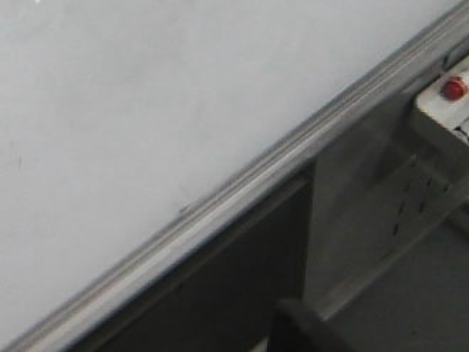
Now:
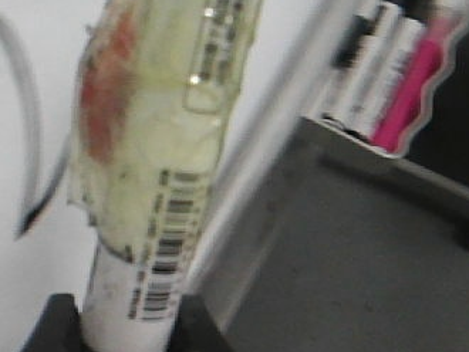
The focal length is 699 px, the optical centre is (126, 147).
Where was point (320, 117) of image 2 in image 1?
[451, 127]
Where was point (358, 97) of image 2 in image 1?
out of view
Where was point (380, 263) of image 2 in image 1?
out of view
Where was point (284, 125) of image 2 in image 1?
[405, 81]
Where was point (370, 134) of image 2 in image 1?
out of view
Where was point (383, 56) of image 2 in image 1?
out of view
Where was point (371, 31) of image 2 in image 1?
out of view
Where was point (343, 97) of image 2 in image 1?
out of view
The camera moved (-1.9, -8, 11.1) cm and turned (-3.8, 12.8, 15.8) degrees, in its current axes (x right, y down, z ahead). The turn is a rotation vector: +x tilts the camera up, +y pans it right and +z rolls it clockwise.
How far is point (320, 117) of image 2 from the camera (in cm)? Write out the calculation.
Match in image 1: (451, 127)
Lens distortion: small
Corrected for the turn = (451, 127) rotated by (3.8, -12.8, -15.8) degrees = (257, 22)
Disparity in y = 22 - 117 = -95 px
Pixels from centre = 22 - 147 = -125 px
Depth = (focal length * move down - pixels from centre * move ahead) / disparity = (699 * (-8) - (-125) * 11.1) / (-95) = (-5592 - (-1387.5)) / (-95) = -4204.5 / (-95) = 44.3 cm
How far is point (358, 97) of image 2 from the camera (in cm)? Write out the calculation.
Match in image 1: out of view, so can't triangulate
Depth by eye: about 45.1 cm
